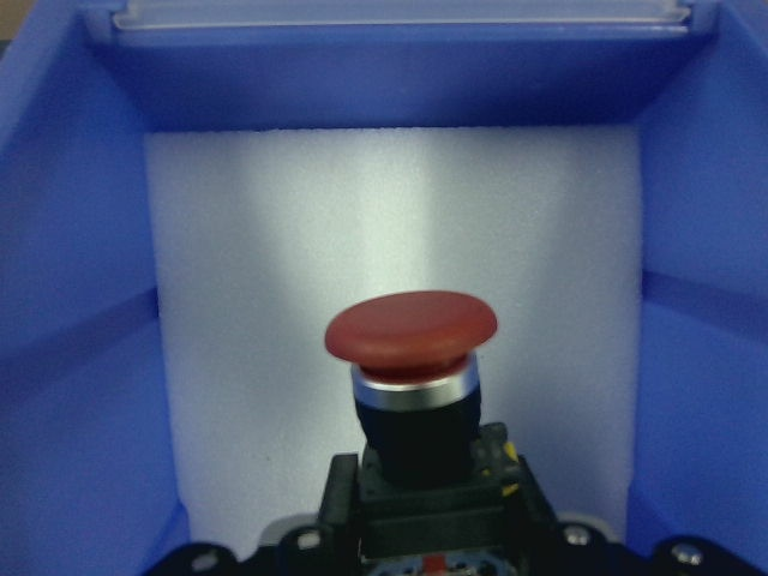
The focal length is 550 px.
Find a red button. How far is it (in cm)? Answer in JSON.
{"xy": [406, 335], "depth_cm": 12.6}
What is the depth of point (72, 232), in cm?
14.1
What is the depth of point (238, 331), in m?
0.20
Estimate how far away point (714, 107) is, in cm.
16.0
